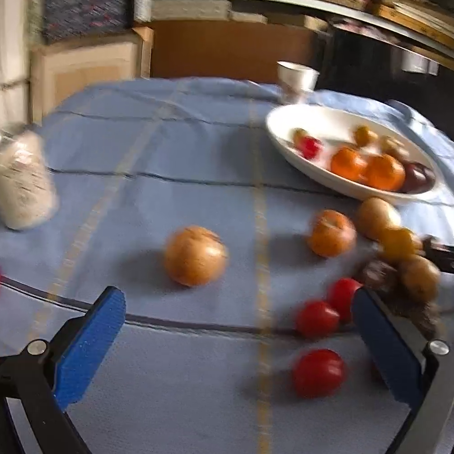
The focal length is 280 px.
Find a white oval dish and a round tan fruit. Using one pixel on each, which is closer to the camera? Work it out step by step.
White oval dish: pixel (333, 125), depth ≈ 44.3 cm
Round tan fruit: pixel (195, 256), depth ≈ 18.4 cm
Depths: 18.4 < 44.3
Closer: round tan fruit
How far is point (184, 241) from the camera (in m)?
0.188
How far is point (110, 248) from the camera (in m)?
0.217
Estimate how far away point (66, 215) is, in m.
0.238
